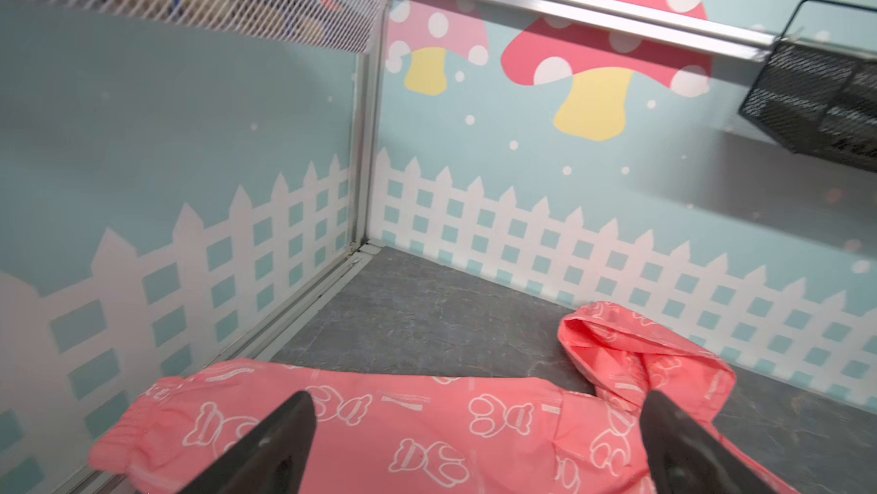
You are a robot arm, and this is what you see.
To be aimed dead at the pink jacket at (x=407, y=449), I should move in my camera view down.
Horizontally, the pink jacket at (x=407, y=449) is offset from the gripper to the left.
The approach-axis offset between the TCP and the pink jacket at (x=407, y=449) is 5 in.
